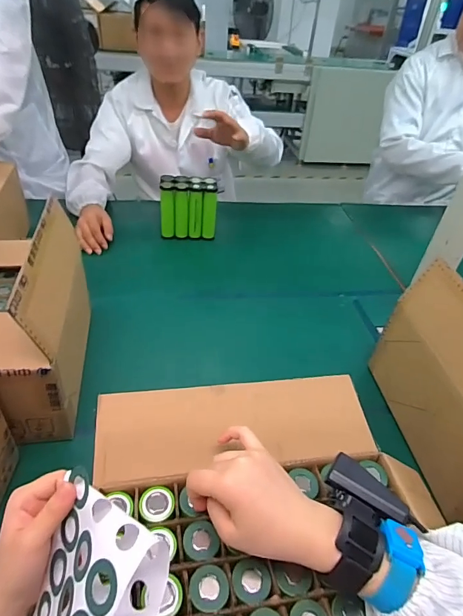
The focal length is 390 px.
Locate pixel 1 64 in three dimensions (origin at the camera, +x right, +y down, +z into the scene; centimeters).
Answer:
(-48.1, -51.0, 82.6)

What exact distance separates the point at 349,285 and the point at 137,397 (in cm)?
93.5

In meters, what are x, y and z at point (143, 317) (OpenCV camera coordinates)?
(-0.171, 0.018, 0.771)

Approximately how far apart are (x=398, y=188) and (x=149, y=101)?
856 mm

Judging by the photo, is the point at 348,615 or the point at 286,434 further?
the point at 286,434

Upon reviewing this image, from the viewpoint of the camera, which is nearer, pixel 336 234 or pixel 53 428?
pixel 53 428

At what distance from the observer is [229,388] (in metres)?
0.443

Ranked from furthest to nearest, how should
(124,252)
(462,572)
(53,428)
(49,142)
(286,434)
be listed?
(49,142) → (124,252) → (53,428) → (286,434) → (462,572)

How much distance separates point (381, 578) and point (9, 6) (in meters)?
1.148

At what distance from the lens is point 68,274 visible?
589 millimetres

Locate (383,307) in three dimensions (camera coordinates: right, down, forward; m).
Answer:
(0.327, -0.001, 0.850)

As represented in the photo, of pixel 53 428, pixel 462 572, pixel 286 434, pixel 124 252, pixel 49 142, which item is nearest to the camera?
pixel 462 572

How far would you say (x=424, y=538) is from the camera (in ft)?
1.088

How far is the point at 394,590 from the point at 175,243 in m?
0.859

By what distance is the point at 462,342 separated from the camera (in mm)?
504

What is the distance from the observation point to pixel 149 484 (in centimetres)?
37.9

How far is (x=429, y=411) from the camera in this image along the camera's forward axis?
0.564 m

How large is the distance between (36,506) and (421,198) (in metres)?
1.375

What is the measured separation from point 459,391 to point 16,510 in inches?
19.79

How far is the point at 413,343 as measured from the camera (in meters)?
0.592

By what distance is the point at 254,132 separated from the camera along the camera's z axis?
0.950m

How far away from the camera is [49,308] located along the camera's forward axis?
503 mm

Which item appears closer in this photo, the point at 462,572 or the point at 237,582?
the point at 462,572
